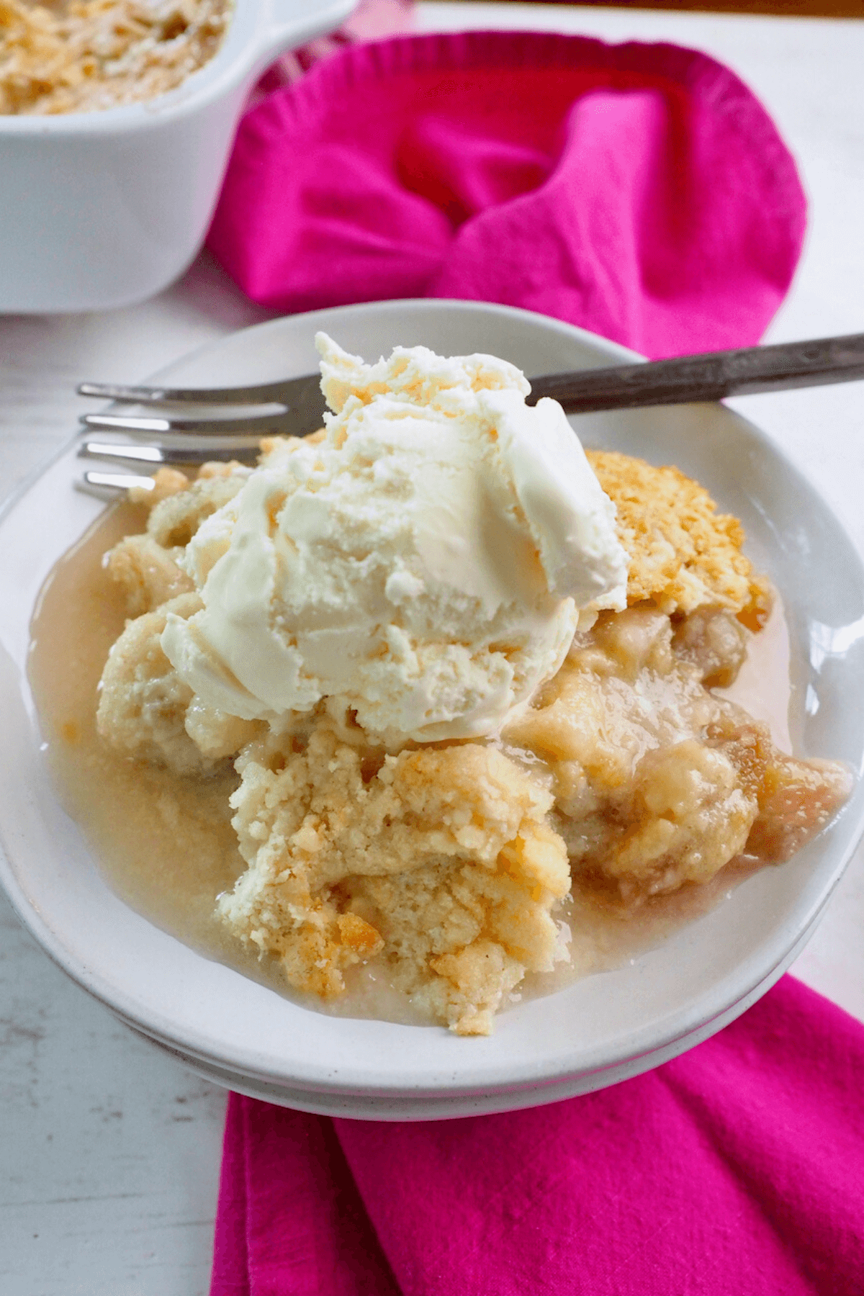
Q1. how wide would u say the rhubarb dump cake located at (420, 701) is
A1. roughly 14.8 cm

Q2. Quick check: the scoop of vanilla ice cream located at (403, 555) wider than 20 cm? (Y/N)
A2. N

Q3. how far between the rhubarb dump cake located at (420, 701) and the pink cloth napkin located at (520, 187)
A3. roughly 19.7 cm

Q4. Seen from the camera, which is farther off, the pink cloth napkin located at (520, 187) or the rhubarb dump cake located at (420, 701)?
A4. the pink cloth napkin

